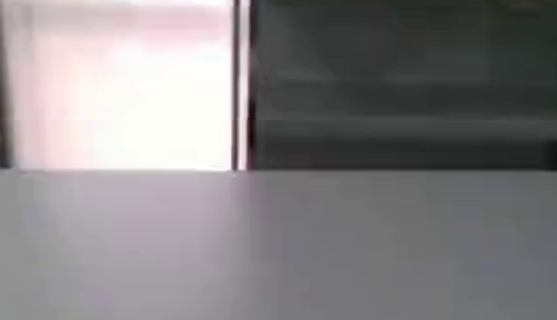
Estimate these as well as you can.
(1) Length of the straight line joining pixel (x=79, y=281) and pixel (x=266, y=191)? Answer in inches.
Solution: roughly 9.4 in
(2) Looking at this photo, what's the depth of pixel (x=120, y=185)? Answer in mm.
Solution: 602 mm from the camera.
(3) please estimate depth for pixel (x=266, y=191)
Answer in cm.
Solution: Looks like 60.6 cm.
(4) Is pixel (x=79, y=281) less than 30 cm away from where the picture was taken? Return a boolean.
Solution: False
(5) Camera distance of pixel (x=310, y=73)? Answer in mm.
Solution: It's roughly 1573 mm from the lens.
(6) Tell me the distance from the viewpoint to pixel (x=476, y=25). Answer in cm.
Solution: Its depth is about 158.0 cm.
